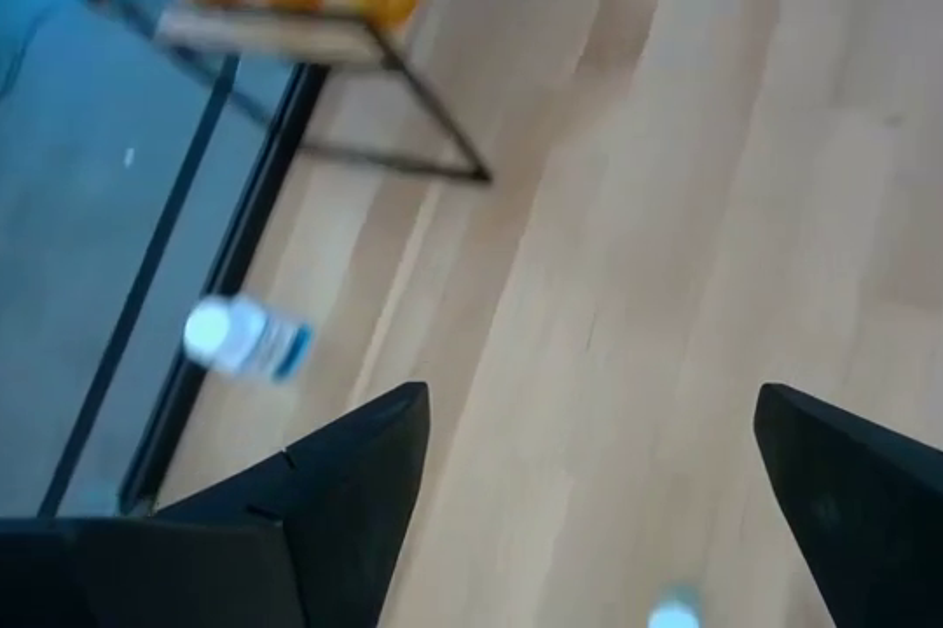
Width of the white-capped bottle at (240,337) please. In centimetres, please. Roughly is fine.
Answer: approximately 6 cm
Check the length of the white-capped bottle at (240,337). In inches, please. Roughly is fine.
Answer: approximately 4 in
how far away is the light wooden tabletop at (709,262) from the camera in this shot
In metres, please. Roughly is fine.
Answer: approximately 0.39 m
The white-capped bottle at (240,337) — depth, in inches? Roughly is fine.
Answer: approximately 16 in
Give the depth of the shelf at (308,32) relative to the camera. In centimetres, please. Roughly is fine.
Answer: approximately 32 cm
